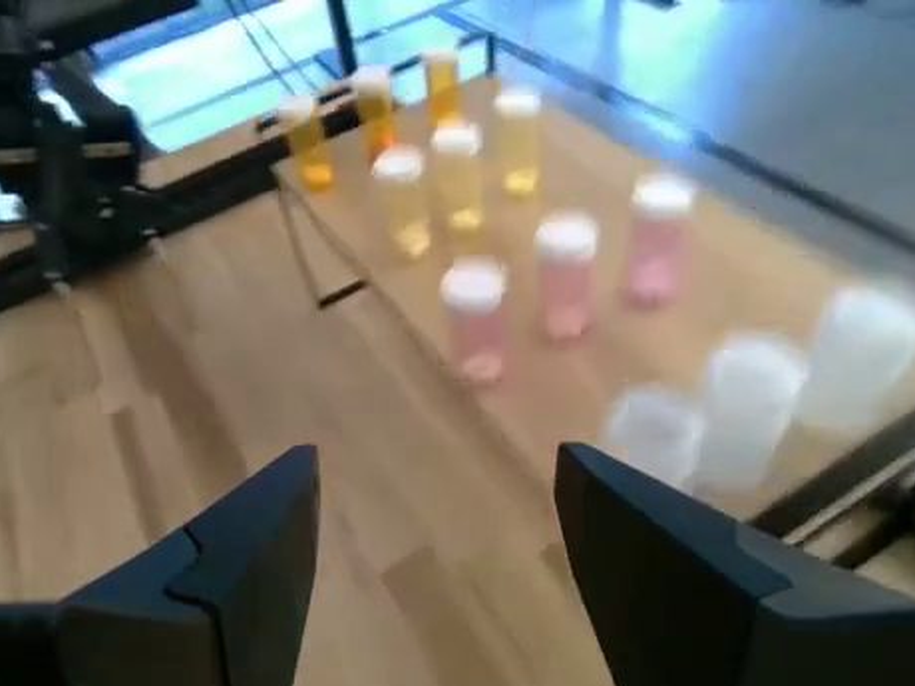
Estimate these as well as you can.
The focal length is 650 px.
(1) Looking down from my wrist, is the bottles at (x=563, y=269) off to my left? Format: JSON
Solution: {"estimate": false}
(2) Along the approach direction, how far is the bottles at (x=563, y=269) past the fingertips? (in centimetres) Format: JSON
Solution: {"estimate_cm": 18.5}
